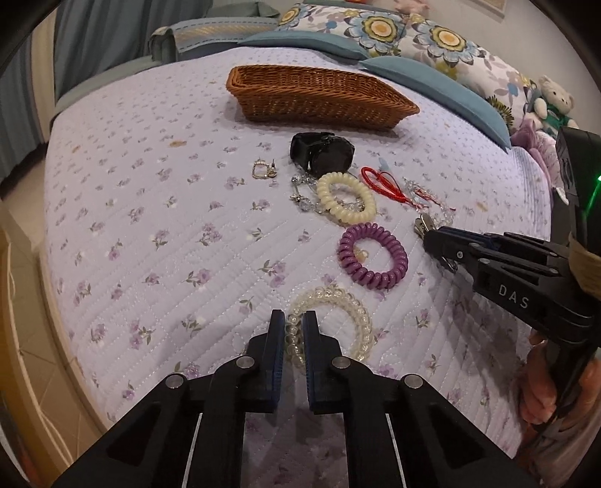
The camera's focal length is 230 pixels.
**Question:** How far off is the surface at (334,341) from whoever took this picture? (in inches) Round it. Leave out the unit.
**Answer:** 4

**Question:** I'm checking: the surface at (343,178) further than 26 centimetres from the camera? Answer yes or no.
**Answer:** no

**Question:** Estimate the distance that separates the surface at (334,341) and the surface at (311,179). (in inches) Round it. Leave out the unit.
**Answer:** 6

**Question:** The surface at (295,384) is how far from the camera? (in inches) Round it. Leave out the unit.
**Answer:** 4

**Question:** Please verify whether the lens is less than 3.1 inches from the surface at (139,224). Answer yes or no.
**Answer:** no

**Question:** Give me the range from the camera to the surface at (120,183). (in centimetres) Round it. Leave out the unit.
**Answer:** 17

